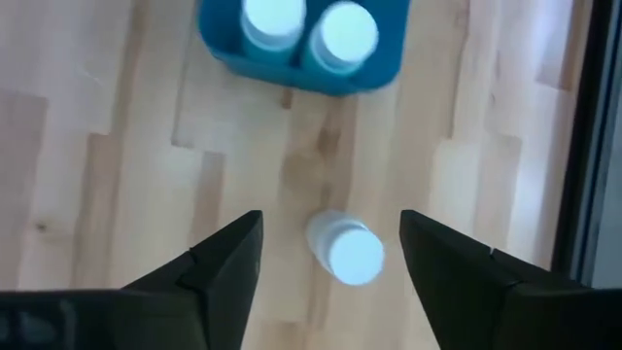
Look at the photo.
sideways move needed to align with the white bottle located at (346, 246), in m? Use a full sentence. Centering the tool tip on the white bottle located at (346, 246) calls for a sideways translation of 0.012 m right.
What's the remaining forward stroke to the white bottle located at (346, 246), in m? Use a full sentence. The gripper's remaining advance to be level with the white bottle located at (346, 246) is 0.070 m.
